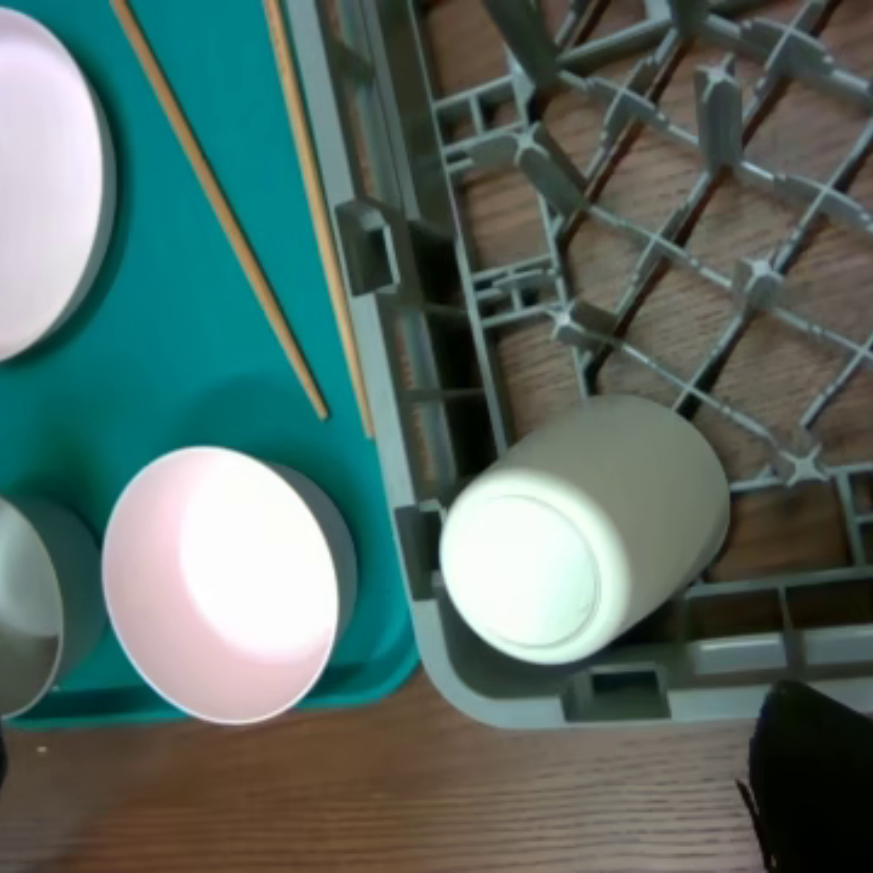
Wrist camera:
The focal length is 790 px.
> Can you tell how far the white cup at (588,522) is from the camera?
202 mm
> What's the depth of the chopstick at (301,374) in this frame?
359 mm
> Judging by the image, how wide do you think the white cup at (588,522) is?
57 mm
